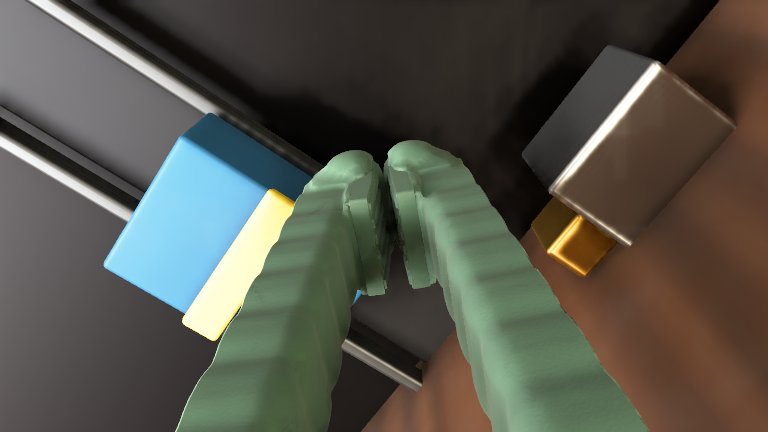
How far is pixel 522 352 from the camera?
111mm

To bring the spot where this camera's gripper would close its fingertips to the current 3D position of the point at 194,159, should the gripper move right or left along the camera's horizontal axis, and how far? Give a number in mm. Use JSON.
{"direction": "left", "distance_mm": 71}

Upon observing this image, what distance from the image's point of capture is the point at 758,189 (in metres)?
0.20

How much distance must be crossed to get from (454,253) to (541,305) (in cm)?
3.3

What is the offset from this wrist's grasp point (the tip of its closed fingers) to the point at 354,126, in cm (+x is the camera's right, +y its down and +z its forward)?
(-1.5, -3.8, 7.1)

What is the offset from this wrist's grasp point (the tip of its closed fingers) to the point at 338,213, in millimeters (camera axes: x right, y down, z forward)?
(-15, 3, -38)

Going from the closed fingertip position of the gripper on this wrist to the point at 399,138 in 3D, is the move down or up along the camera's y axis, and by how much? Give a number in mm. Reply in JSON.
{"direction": "up", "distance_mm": 32}

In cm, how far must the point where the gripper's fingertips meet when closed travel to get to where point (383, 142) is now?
8.0

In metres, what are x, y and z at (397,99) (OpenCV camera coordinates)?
(0.006, -0.053, 0.300)

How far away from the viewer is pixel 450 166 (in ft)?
0.70

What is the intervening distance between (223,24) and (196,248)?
0.336ft

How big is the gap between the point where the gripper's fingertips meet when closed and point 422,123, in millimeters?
82

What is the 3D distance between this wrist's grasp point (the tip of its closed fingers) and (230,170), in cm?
6.0

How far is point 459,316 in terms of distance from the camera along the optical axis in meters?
0.15

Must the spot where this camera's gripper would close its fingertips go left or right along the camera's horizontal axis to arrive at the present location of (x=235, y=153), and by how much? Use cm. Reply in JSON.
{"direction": "left", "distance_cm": 5.9}

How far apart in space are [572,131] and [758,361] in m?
0.11

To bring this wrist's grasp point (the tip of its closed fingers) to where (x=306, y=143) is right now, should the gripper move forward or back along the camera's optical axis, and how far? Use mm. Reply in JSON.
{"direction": "forward", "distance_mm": 74}

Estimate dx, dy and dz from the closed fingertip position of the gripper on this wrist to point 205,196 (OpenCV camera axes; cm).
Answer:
(-6.8, -0.4, 1.2)

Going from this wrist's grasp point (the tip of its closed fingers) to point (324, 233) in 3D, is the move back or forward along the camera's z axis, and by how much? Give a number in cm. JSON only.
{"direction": "back", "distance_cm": 5.1}

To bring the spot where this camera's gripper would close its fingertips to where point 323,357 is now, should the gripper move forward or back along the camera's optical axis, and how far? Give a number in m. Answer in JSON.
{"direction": "back", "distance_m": 0.085}
